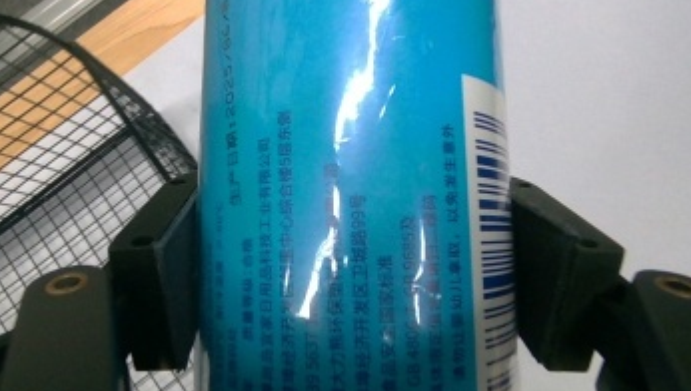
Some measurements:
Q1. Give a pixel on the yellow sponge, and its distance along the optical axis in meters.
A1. Not in frame.

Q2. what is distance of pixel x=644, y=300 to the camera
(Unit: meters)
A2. 0.070

